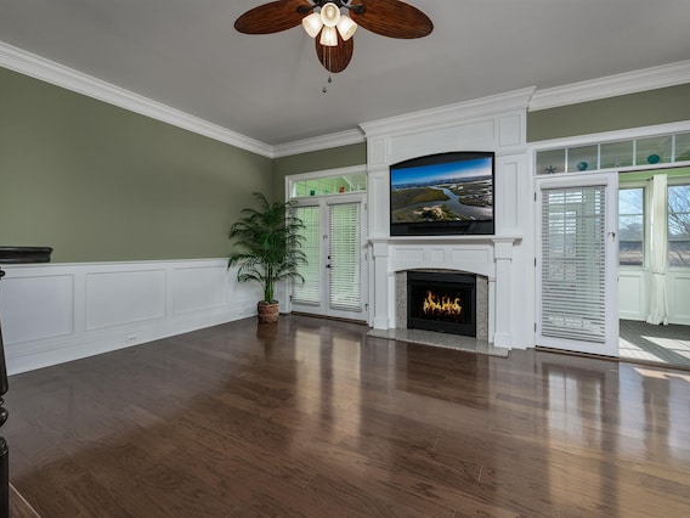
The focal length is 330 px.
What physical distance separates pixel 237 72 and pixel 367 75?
54.0 inches

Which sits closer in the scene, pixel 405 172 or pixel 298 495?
pixel 298 495

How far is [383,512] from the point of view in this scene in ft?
5.08

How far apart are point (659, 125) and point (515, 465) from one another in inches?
147

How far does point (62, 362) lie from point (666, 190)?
8499 mm

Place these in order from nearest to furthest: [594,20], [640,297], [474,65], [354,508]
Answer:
[354,508] → [594,20] → [474,65] → [640,297]

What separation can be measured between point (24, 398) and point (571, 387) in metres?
4.59

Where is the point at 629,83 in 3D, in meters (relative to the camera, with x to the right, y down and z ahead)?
(3.02, -1.86, 3.45)

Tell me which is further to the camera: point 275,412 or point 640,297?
point 640,297

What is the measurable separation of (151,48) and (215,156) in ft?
6.83

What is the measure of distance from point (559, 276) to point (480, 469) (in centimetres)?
287

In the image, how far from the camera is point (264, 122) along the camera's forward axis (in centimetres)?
483

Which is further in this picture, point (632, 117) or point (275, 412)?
point (632, 117)

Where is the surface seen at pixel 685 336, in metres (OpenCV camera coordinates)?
(4.71, 1.07, 4.50)

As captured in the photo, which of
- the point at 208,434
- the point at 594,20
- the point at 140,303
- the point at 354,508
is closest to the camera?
the point at 354,508

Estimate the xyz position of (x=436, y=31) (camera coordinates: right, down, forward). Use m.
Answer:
(0.78, -1.93, 2.78)

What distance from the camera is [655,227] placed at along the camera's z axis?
17.1 ft

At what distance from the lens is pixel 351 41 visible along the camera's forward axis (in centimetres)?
237

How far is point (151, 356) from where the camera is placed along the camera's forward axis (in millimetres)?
3661

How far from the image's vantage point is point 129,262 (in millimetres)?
4060

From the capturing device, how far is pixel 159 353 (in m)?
3.78

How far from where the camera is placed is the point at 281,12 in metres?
2.10

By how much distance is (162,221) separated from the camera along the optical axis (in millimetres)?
4425
